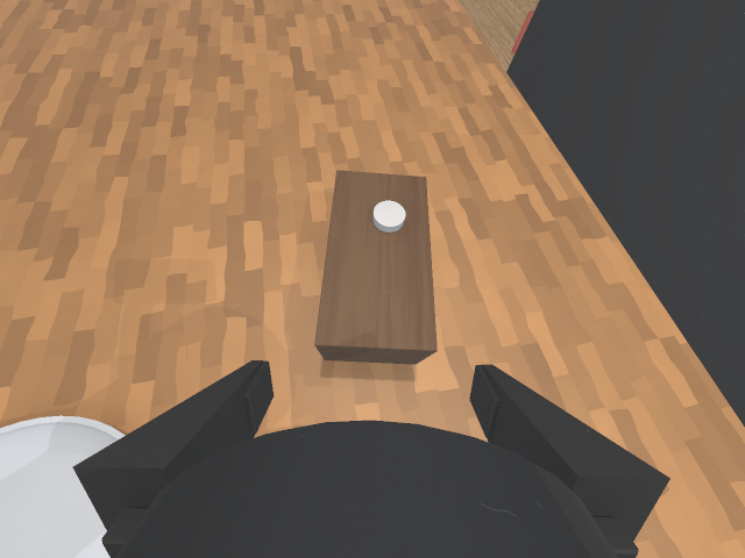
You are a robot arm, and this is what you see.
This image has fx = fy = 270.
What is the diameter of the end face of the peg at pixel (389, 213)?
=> 1.0 inches
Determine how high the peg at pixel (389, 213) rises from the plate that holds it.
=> 0.3 inches
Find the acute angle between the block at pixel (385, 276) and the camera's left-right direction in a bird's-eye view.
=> 88 degrees
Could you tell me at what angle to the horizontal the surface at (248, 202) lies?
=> 0 degrees
